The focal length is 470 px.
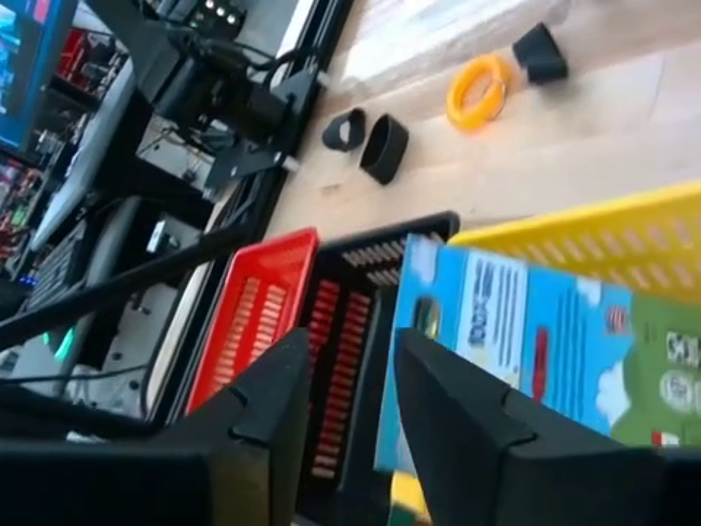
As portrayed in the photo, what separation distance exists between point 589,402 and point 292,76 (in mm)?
497

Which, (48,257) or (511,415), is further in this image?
(48,257)

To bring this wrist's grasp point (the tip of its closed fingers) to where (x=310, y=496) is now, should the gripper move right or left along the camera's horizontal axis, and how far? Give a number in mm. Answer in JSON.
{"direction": "left", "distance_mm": 23}

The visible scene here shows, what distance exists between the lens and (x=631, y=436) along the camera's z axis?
14.8 centimetres

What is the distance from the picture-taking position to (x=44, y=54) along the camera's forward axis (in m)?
0.82

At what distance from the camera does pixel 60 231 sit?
3.244 feet

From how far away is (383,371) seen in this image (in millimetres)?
293

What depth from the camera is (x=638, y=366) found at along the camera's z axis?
0.15 metres

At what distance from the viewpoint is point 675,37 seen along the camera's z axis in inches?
9.74

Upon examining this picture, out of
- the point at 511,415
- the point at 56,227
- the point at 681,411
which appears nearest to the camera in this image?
the point at 511,415

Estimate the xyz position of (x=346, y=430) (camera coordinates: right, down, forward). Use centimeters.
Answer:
(-0.3, 10.2, 29.0)

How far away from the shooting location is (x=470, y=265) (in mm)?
149

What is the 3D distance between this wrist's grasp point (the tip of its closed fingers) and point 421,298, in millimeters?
40

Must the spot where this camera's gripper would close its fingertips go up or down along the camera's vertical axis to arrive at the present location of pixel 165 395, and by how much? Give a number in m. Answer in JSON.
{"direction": "down", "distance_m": 0.120}

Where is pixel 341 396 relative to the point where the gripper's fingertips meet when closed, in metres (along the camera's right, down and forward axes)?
(-0.007, 0.063, 0.183)

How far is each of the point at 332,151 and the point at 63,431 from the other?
34.8 cm

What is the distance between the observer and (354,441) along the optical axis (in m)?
0.29

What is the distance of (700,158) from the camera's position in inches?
8.52

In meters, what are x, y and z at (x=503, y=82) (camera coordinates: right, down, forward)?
(0.097, -0.116, 0.316)

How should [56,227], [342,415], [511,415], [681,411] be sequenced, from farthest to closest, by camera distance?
[56,227] > [342,415] > [681,411] > [511,415]

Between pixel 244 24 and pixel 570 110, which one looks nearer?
pixel 570 110

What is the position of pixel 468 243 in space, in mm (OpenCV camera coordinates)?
(50, -9, 212)

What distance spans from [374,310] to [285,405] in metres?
0.25

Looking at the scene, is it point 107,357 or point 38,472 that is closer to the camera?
point 38,472

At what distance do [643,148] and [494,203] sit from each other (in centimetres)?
7.7

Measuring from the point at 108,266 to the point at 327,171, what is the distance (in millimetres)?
493

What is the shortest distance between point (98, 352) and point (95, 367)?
24 mm
